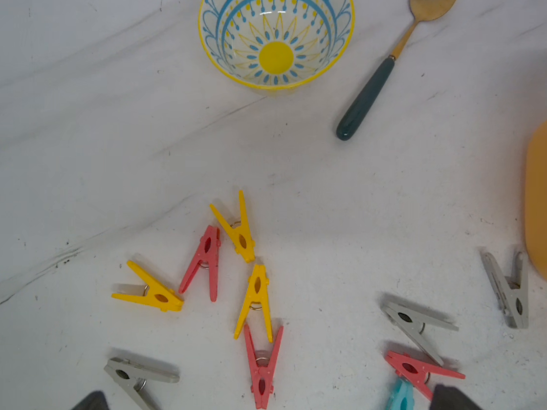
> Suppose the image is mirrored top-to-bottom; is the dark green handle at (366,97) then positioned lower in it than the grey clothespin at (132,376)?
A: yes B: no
A
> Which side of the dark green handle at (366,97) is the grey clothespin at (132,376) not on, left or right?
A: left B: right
B
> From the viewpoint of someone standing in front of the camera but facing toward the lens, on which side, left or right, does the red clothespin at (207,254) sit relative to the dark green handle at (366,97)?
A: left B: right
B
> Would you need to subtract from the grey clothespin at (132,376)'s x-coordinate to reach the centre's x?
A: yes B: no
B
